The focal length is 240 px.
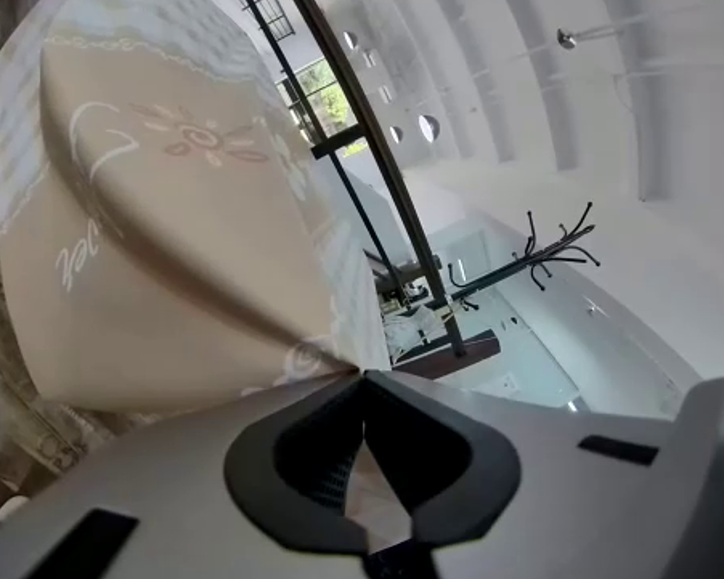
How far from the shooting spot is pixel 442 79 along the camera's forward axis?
397.1cm

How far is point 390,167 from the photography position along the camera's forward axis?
38.12 inches

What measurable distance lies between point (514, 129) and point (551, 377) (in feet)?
13.917

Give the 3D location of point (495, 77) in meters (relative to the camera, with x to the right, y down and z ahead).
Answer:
(2.351, -3.600, 2.960)

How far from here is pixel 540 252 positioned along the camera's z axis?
889mm

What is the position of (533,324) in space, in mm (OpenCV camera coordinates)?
(3018, 689, 3807)

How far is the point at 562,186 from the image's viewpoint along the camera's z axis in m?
2.729

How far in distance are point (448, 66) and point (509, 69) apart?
157.9 cm

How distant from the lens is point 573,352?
3.030 m

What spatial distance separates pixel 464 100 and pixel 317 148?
508.6cm

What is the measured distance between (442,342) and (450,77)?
5.344 metres

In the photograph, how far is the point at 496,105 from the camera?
336.5 cm

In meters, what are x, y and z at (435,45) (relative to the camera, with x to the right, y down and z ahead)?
(1.543, -4.915, 3.398)

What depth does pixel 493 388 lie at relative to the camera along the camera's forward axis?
3.444 m

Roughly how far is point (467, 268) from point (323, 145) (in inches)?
162.01

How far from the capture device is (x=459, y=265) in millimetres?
4338

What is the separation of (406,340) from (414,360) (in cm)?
103.4

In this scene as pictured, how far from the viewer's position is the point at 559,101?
2.248 m
